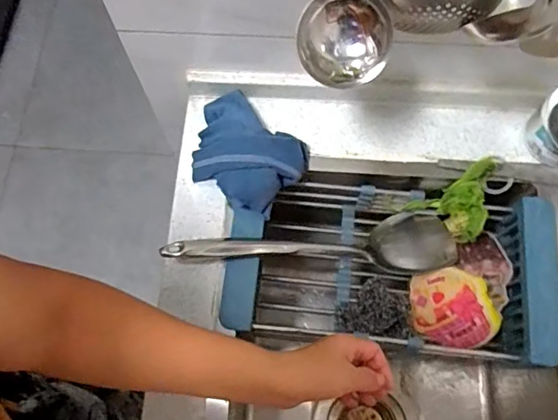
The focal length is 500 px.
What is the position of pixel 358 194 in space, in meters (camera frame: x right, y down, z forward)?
(0.101, -0.020, 0.629)

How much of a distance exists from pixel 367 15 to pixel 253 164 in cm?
20.6

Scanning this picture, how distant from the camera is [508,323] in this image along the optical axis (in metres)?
0.607

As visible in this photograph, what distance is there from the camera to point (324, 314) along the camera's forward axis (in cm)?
63.5

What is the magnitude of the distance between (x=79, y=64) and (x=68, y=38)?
0.089 metres

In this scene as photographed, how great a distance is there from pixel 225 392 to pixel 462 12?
38.5 centimetres

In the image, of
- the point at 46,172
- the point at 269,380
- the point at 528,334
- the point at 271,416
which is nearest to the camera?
the point at 269,380

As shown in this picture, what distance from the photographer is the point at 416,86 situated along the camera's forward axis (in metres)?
0.621

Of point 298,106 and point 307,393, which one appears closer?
point 307,393

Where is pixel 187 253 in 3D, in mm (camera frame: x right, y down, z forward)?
(-100, 48, 547)

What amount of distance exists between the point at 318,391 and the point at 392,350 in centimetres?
31.8

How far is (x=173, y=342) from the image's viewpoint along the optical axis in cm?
39.5

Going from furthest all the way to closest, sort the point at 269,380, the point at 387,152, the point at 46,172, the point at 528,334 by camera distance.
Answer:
the point at 46,172, the point at 387,152, the point at 528,334, the point at 269,380

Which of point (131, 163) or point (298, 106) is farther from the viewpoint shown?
point (131, 163)

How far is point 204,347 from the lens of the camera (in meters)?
0.406

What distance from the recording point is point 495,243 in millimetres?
628

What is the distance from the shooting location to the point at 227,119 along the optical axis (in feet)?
1.998

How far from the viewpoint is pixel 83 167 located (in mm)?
1560

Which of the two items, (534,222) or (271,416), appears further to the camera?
(271,416)

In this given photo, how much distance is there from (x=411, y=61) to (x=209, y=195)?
290mm

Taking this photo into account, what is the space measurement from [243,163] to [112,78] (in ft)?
4.414

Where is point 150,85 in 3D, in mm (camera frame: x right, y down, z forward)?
(-170, -165, 664)

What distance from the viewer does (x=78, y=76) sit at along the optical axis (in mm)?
1716
